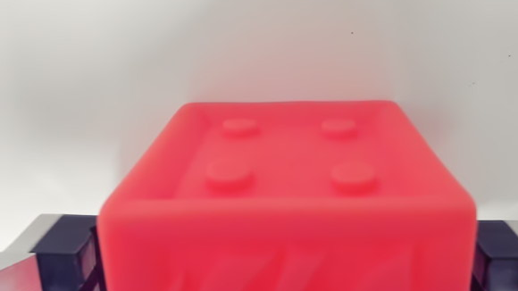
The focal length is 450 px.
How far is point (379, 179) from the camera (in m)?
0.075
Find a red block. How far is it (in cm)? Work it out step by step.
Location: (261, 212)
Endpoints: (101, 212), (474, 212)
Apparent size = 474 − 101 = 373 px
Actual size ≈ 5.5 cm
Distance = focal length × actual size ÷ apparent size = 450 × 5.5 ÷ 373 = 6.6 cm
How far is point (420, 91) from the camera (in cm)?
11.1
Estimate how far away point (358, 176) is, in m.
0.072
